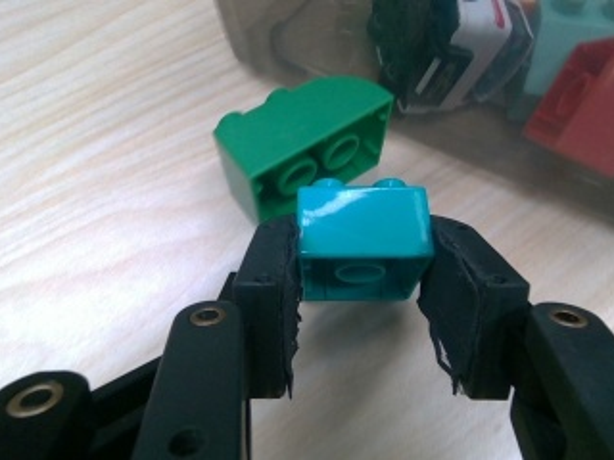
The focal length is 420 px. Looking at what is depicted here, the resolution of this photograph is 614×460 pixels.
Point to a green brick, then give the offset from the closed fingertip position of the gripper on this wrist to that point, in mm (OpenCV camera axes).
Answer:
(304, 156), offset (-15, -25, -16)

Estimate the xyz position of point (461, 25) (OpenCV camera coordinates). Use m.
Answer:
(0.042, -0.056, 0.112)

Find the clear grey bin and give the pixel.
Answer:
(593, 204)

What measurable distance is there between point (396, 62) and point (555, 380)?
0.108 metres

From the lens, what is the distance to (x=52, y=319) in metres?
0.121

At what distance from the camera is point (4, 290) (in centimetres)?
12.6

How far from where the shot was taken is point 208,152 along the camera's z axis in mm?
148

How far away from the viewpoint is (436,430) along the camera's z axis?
0.105 metres

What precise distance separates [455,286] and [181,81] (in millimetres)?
134

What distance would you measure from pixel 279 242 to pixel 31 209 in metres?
0.100

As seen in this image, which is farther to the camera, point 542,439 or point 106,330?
point 106,330

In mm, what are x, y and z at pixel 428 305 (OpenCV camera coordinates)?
(27, 17, 91)

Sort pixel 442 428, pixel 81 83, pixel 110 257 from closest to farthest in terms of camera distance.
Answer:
pixel 442 428
pixel 110 257
pixel 81 83

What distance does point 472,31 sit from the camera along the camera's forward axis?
11.3 cm

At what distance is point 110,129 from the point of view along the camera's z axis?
0.153 m

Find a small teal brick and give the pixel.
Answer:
(361, 225)

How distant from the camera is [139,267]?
0.128 meters

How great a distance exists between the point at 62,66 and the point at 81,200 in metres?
0.067

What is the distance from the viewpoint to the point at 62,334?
0.391 ft

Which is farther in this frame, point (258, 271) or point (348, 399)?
point (348, 399)
